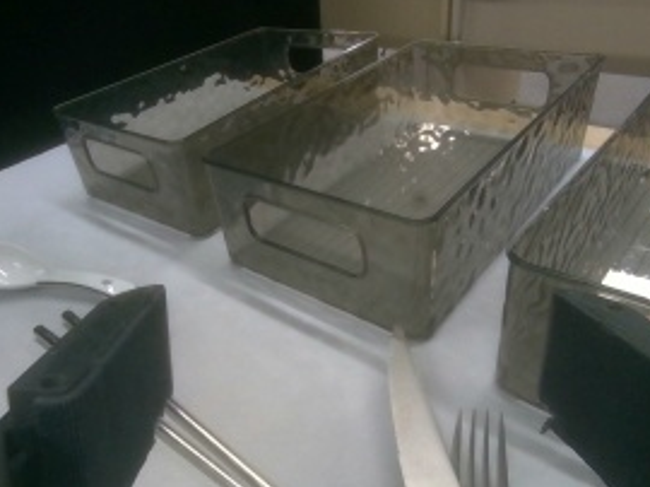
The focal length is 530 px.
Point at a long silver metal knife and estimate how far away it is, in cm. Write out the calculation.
Position in the image: (427, 468)
Endpoints: (401, 462), (444, 446)
Apparent size = sqrt((444 - 401)**2 + (462 - 446)**2) = 46 px
Real size ~ 1.9 cm
Depth = focal length * real size / apparent size = 530 * 1.9 / 46 = 21.9 cm
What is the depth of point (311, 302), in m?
0.31
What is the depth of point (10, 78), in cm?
61.8
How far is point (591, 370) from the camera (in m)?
0.08
